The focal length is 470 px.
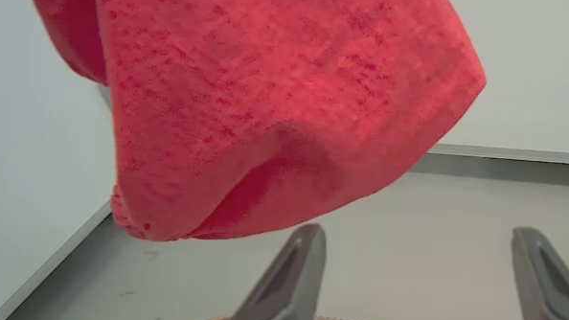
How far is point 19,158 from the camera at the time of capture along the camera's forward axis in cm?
66.2

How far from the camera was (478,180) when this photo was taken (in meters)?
0.755

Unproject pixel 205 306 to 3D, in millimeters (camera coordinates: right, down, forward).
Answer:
(-107, 204, 682)

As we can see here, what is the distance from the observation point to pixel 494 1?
0.578 metres

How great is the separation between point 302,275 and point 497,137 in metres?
0.677

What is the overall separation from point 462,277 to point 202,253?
0.401 meters

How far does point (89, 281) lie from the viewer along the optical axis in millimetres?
785

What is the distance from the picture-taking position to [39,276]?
0.691m

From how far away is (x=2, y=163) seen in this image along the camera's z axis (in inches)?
25.39

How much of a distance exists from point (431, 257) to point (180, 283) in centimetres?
37.1

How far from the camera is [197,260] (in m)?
0.765

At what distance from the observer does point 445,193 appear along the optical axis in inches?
29.54

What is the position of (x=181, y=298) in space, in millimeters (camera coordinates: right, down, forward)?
(-143, 198, 707)

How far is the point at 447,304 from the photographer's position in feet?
1.896

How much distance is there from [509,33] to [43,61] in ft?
1.974

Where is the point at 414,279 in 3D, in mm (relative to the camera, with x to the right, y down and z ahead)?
(177, 166, 625)
